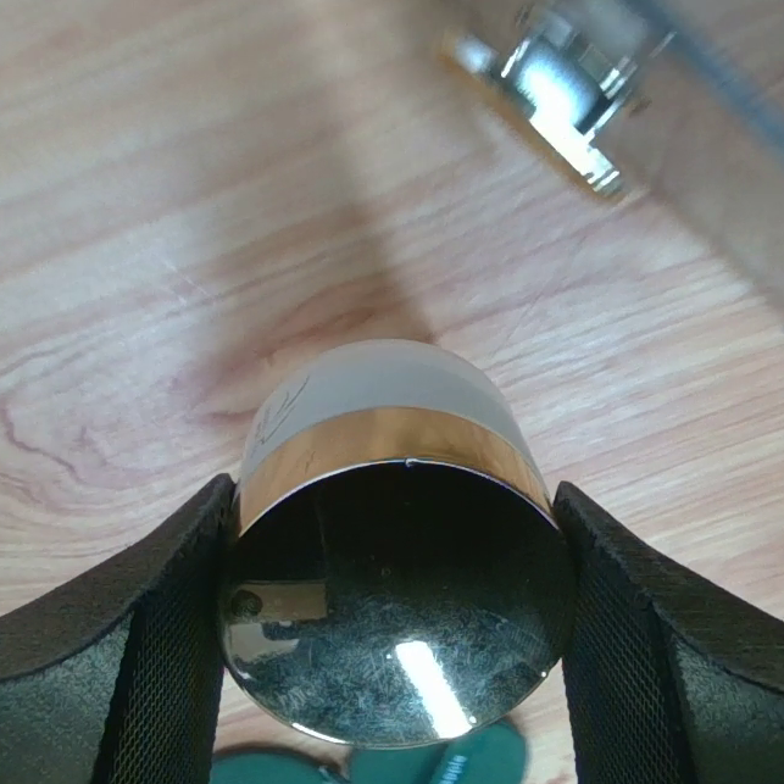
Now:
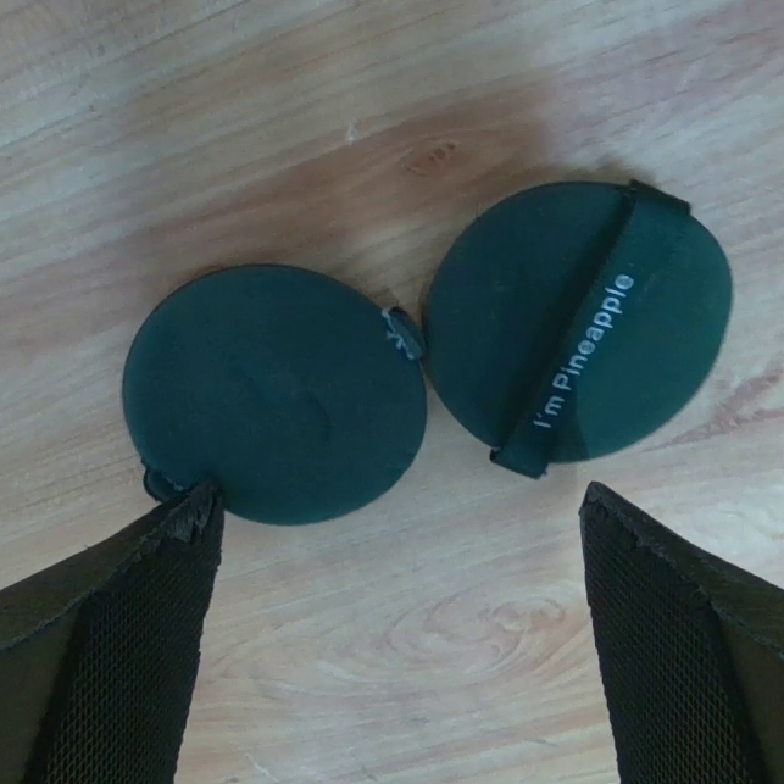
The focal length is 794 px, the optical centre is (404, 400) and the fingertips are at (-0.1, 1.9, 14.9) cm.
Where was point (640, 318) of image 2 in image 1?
[471, 771]
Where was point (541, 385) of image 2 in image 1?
out of view
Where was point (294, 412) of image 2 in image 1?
out of view
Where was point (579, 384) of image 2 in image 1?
out of view
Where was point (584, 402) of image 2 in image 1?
out of view
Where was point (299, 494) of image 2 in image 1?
out of view
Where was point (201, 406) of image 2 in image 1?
out of view
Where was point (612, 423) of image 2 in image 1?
out of view
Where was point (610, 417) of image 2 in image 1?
out of view
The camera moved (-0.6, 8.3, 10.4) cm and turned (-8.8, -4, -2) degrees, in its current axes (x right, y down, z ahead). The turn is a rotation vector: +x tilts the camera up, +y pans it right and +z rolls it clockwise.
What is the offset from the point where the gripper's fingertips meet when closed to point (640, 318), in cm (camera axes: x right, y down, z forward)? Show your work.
Match in image 1: (471, 771)
Lens distortion: small
Without the rotation = (471, 771) rotated by (8.8, 4, 2) degrees = (512, 636)
Parallax in y = 636 - 318 = 318 px
Pixels from centre = 636 - 400 = 236 px
Depth = (focal length × move down - pixels from centre × move ahead) / parallax = (794 × 8.3 - 236 × 10.4) / 318 = (6590.2 - 2454.4) / 318 = 4135.8 / 318 = 13.0 cm
Right of the camera = (x - centre x) × depth / focal length = (640 - 404) × 13.0 / 794 = 3.9 cm
Down from the camera = (y - centre y) × depth / focal length = (318 - 400) × 13.0 / 794 = -1.3 cm
Offset = (right, down, depth) - fingertips = (3.9, -1.3, 13.0) - (-0.1, 1.9, 14.9) = (4.0, -3.2, -1.9) cm
Would closing now pinch that exact spot? no
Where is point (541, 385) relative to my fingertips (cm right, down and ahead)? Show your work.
Match in image 1: out of view, so can't triangulate
Estimated depth ≈ 13.3 cm
Right of the camera = (x - centre x) × depth / focal length = (541 - 404) × 13.3 / 794 = 2.3 cm
Down from the camera = (y - centre y) × depth / focal length = (385 - 400) × 13.3 / 794 = -0.3 cm
Offset = (right, down, depth) - fingertips = (2.3, -0.3, 13.3) - (-0.1, 1.9, 14.9) = (2.4, -2.2, -1.6) cm
Would closing now pinch that exact spot? no
